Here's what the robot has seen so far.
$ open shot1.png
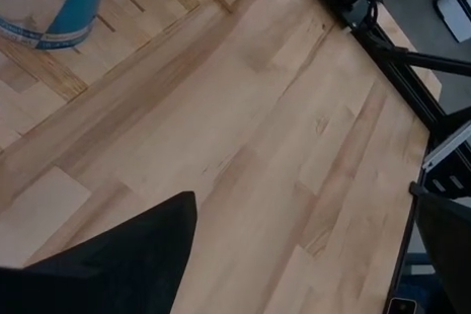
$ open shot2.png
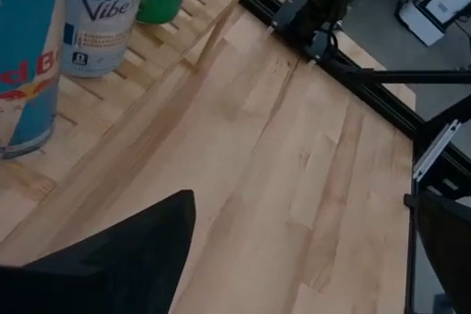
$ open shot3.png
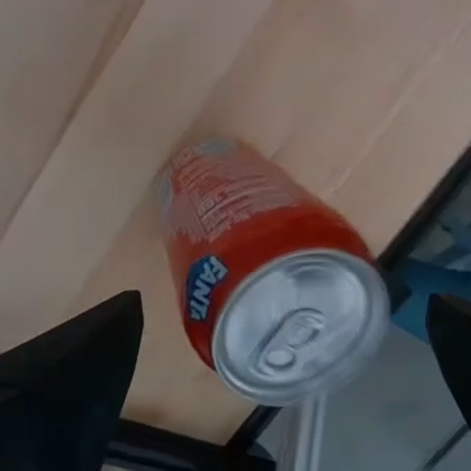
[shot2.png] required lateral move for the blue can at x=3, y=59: Left
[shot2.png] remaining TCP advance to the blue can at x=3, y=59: 3.4 cm
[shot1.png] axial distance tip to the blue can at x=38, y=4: 5.6 cm
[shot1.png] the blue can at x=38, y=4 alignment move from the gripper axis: Left by 11.5 cm, up by 6.8 cm
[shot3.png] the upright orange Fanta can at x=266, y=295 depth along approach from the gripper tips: 1.1 cm
